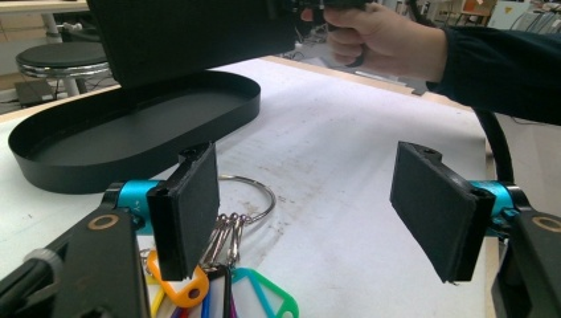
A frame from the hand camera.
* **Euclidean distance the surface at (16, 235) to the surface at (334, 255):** 23.0cm
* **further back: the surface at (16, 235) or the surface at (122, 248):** the surface at (16, 235)
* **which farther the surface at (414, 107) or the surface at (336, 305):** the surface at (414, 107)
